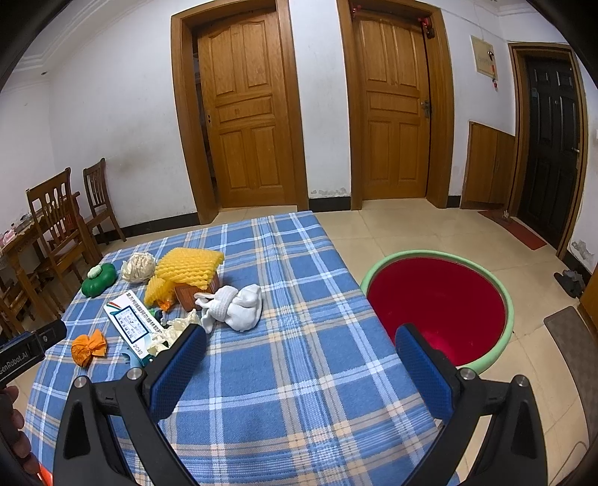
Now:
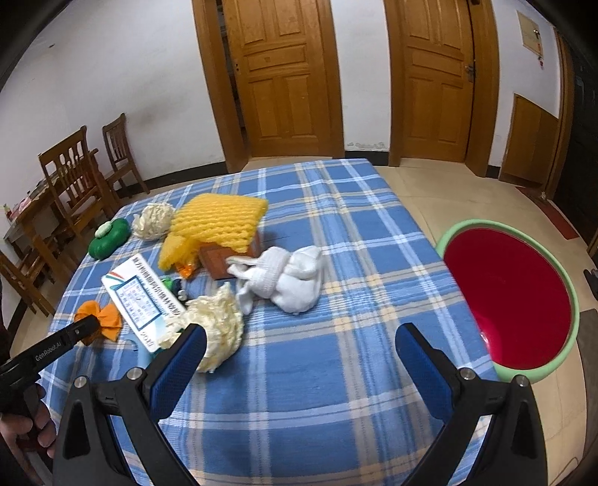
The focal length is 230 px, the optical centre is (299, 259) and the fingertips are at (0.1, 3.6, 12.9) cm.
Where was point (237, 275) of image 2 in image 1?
[201, 305]
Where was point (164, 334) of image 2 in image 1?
[151, 345]
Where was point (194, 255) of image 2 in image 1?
[171, 294]
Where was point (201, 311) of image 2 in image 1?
[176, 328]
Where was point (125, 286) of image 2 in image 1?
[121, 312]
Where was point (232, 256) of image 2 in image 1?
[197, 292]
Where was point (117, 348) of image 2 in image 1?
[112, 363]
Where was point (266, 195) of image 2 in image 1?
[226, 247]
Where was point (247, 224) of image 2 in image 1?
[207, 270]
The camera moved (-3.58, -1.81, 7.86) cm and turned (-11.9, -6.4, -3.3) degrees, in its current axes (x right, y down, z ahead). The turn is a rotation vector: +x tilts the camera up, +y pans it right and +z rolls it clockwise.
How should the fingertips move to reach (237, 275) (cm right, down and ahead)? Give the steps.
In image 1: (201, 305)
Lens distortion: too large to triangulate
Depth ≈ 17.9 cm
Right of the camera ≈ -5.0 cm
Down from the camera ≈ 1.2 cm
Offset = (right, down, depth) − fingertips = (-5.0, 1.2, 17.9) − (0.1, 3.6, 12.9) = (-5.1, -2.4, 5.0) cm
Between the fingers? no
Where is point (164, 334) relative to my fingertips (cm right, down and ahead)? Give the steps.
In image 1: (151, 345)
Lens distortion: too large to triangulate
Depth ≈ 15.1 cm
Right of the camera ≈ -10.6 cm
Down from the camera ≈ 5.9 cm
Offset = (right, down, depth) − fingertips = (-10.6, 5.9, 15.1) − (0.1, 3.6, 12.9) = (-10.7, 2.3, 2.2) cm
Between the fingers? no
